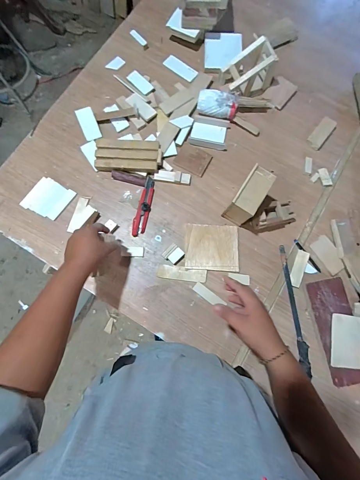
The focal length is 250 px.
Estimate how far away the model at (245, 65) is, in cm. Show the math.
Endpoints: (221, 84), (269, 41)
Real size ≈ 17.4 cm
Size in the image = √((269 − 221)² + (84 − 41)²) = 64 px
Depth = focal length × real size / size in the image = 250 × 17.4 / 64 = 68.0 cm
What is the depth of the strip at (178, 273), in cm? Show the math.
Endpoints: (157, 270), (206, 277)
Real size ≈ 12.4 cm
Size in the image = √((206 − 157)² + (277 − 270)²) = 49 px
Depth = focal length × real size / size in the image = 250 × 12.4 / 49 = 63.3 cm
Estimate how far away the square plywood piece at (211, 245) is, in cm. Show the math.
Endpoints: (184, 248), (238, 248)
Real size ≈ 13.7 cm
Size in the image = 238 − 184 = 54 px
Depth = focal length × real size / size in the image = 250 × 13.7 / 54 = 63.4 cm
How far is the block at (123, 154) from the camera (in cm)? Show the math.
Endpoints: (94, 154), (161, 157)
Real size ≈ 17.7 cm
Size in the image = √((161 − 94)² + (157 − 154)²) = 67 px
Depth = focal length × real size / size in the image = 250 × 17.7 / 67 = 66.0 cm
